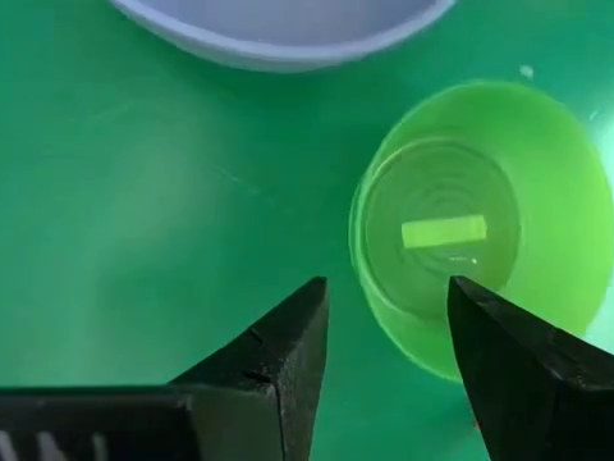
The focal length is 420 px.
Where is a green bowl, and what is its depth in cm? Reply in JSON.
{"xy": [484, 204], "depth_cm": 19.2}
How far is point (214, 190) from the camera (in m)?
0.164
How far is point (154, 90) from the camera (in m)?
0.157
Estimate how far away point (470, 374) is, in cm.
9.3
